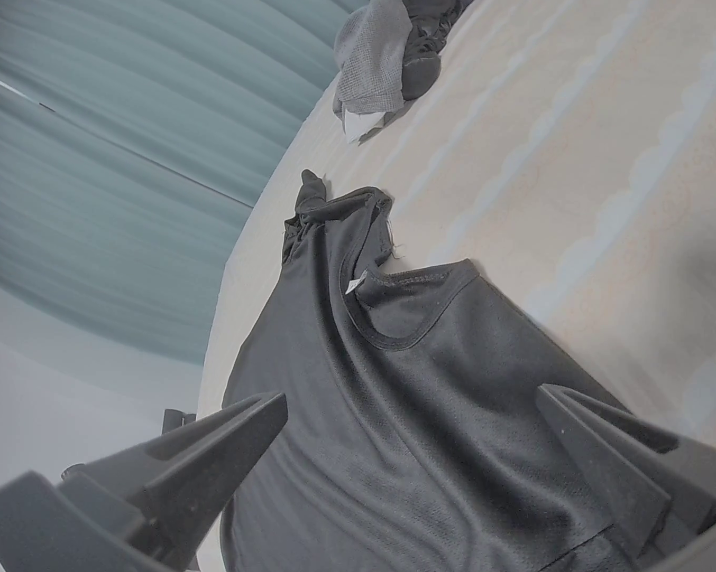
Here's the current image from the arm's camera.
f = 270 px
In this image, the depth of pixel column 246, row 382 is roughly 0.450 m.
The distance from the camera to pixel column 191, row 169 is 1.399 m.
From where the picture was taken, pixel column 365, row 358 is about 0.192 m away.
Pixel column 518, row 194 has a depth from the camera of 0.136 m.
The depth of pixel column 359, row 384 is 0.198 m.
Between pixel column 193, row 146 and pixel column 471, row 256, the object deeper in the scene is pixel column 193, row 146.
